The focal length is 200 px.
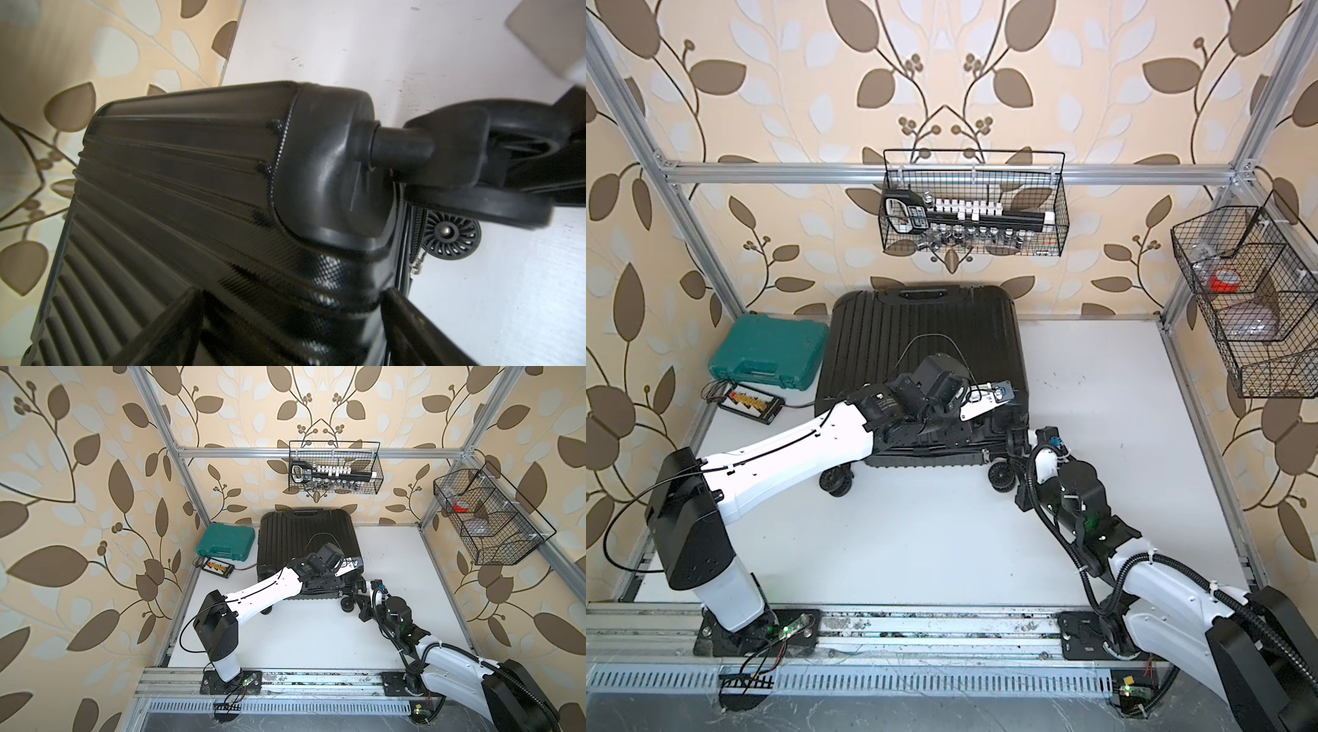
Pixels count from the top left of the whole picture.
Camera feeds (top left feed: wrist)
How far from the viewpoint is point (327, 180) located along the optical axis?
8.2 centimetres

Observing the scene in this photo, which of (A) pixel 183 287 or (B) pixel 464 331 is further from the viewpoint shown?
(B) pixel 464 331

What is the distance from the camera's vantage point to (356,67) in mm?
316

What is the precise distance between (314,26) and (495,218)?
1.325ft

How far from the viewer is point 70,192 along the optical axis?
0.346m

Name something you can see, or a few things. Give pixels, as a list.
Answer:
- zippers (418, 227)

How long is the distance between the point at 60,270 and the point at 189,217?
0.660 feet

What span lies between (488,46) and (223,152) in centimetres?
32.1

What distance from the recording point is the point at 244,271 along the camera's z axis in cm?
9.1

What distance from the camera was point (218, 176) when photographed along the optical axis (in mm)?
110

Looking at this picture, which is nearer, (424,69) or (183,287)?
(183,287)

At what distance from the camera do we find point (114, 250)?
0.506 feet

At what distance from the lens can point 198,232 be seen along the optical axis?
11.2 centimetres

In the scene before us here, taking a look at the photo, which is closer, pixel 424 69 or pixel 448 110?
pixel 448 110

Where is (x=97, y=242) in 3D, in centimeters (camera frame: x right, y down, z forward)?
(-16.1, 4.7, 16.9)

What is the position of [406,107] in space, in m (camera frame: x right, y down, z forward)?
(0.151, -0.093, 0.270)

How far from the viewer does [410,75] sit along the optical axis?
10.74 inches

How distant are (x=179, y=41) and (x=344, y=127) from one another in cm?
50.1
